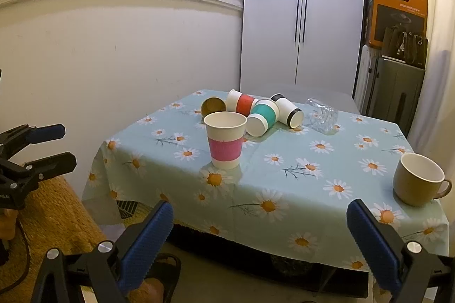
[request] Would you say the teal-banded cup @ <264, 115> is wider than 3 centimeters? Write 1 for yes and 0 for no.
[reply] 1
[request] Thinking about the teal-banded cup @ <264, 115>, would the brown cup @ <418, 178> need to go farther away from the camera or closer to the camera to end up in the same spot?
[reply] farther
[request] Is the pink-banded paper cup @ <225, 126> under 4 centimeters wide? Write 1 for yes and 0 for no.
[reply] 0
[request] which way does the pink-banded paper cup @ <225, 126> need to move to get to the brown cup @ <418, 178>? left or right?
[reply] right
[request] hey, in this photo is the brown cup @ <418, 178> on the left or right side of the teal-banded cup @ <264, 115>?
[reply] right
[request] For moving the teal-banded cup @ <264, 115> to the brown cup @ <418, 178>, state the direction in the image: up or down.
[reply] down
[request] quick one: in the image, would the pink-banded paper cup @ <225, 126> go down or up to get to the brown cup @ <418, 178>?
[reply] down
